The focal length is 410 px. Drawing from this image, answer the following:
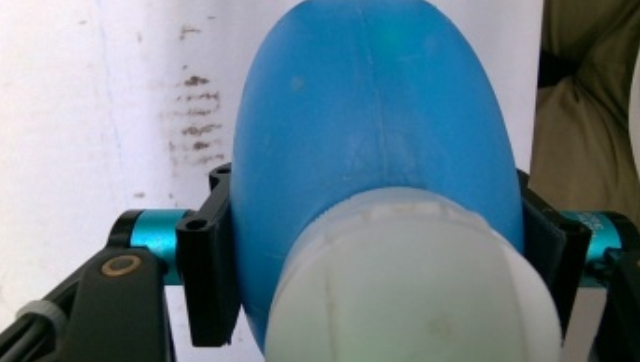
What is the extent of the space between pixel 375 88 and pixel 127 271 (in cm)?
5.8

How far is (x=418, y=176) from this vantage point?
0.078 m

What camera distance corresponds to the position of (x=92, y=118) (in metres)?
0.291

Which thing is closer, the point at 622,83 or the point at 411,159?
the point at 411,159

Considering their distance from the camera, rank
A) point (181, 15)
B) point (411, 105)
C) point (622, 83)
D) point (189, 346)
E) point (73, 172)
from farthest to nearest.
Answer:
point (622, 83) > point (189, 346) > point (73, 172) > point (181, 15) > point (411, 105)

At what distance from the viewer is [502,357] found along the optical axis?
5.2 centimetres

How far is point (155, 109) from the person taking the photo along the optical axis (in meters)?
0.288

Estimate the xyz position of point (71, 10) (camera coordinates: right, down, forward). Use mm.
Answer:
(-167, -115, 275)

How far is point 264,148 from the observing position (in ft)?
0.279

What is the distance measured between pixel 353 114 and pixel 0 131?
320 mm

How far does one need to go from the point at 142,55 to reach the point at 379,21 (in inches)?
9.41

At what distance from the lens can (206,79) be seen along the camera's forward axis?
282 mm

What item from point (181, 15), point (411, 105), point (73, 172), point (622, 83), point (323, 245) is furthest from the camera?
point (622, 83)

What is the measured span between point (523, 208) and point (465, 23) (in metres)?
0.215

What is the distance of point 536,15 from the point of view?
0.267 m

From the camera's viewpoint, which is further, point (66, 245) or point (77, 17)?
point (66, 245)

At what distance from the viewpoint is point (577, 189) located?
1.332ft

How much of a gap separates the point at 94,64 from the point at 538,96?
1.449 feet

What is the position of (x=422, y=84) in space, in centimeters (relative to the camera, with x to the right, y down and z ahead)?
(2.1, -2.0, 8.4)

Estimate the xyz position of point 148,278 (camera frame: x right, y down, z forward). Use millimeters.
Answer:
(-30, 17, 70)

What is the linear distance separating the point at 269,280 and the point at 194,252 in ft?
0.053

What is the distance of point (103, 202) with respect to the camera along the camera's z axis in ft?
0.999

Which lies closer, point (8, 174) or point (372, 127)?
point (372, 127)
